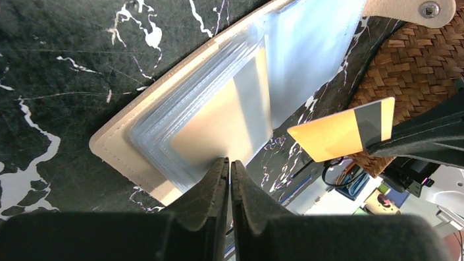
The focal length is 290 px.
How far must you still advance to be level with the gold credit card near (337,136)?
1.2 inches

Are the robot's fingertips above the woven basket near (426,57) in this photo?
no

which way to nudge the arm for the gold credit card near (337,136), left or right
right

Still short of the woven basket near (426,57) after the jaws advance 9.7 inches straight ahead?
no

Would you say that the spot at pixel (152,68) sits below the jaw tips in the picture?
no

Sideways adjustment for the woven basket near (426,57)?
right by 7.1 inches

